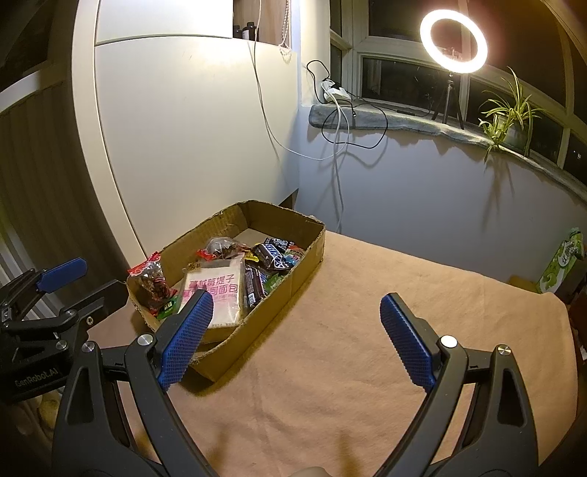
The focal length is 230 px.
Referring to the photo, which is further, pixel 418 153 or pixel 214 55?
pixel 418 153

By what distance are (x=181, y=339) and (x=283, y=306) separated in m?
0.216

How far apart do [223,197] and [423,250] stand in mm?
709

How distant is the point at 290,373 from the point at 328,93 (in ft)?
2.762

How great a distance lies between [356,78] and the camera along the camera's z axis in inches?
45.43

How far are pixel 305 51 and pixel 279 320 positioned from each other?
32.02 inches

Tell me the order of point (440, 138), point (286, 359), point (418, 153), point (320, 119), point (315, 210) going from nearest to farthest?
point (286, 359)
point (440, 138)
point (418, 153)
point (320, 119)
point (315, 210)

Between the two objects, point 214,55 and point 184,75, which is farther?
point 214,55

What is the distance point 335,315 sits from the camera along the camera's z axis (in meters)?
0.274

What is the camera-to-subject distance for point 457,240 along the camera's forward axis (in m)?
0.660

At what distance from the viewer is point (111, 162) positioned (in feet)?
0.809

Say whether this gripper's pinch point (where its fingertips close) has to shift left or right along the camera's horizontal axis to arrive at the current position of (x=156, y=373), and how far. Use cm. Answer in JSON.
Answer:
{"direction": "left", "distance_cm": 4.7}

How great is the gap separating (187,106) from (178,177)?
0.448ft

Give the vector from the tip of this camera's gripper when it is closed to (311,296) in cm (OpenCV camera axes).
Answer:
(2.2, 5.3, 17.1)

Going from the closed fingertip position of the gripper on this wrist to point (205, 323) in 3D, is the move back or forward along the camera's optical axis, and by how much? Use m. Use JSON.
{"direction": "back", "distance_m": 0.032}

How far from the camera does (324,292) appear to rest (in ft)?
1.002

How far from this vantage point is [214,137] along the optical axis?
17.14 inches

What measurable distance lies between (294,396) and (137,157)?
1.306ft

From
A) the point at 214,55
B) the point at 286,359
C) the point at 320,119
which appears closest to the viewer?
the point at 286,359

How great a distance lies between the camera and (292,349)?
0.768 feet

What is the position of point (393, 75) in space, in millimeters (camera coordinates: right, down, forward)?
(621, -971, 1069)

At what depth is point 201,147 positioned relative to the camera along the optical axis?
16.22 inches

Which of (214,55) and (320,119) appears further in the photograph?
(320,119)

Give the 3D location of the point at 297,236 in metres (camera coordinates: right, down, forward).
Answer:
(0.005, 0.010, 0.374)

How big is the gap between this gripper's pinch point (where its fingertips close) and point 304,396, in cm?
14.6

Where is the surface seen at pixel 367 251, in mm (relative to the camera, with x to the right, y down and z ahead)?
(125, 36, 374)

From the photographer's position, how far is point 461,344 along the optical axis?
0.692 feet
